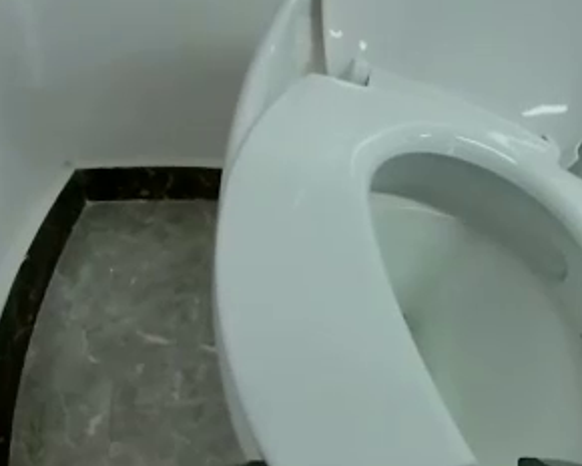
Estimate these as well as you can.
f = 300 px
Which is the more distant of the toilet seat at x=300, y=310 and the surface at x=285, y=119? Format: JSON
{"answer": "surface at x=285, y=119"}

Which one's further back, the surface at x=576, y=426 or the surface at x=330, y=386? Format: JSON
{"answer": "surface at x=576, y=426"}

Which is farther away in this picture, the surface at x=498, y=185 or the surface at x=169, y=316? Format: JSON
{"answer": "surface at x=169, y=316"}

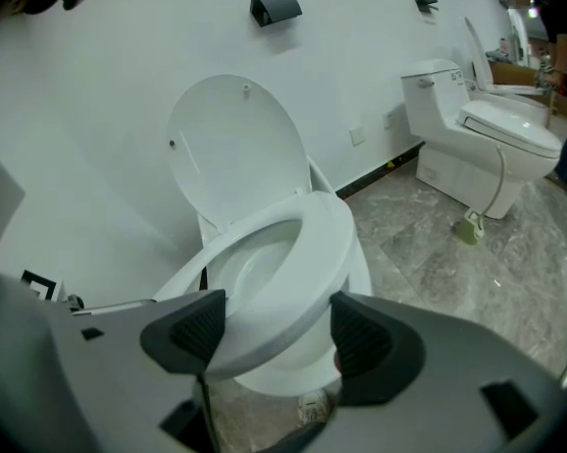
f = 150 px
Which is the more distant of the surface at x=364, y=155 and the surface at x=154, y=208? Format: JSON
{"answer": "surface at x=364, y=155"}

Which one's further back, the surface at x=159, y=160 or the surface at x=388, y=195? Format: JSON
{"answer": "surface at x=388, y=195"}

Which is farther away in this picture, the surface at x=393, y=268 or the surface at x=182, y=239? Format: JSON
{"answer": "surface at x=182, y=239"}

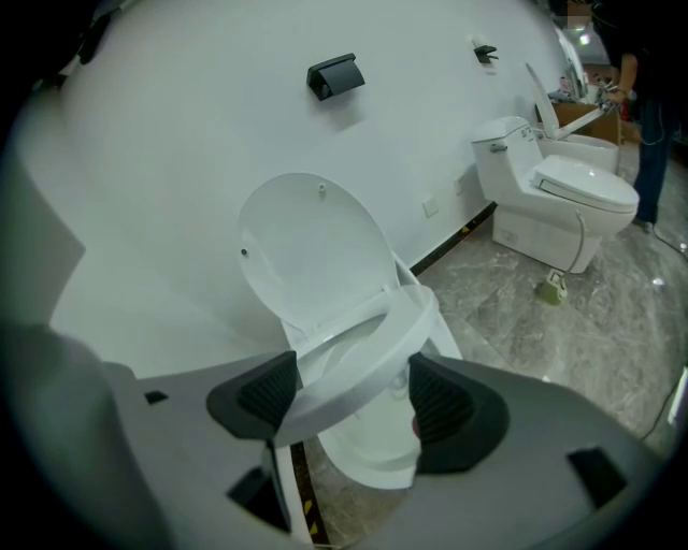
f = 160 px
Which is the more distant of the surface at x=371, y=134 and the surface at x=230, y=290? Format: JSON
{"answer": "surface at x=230, y=290"}

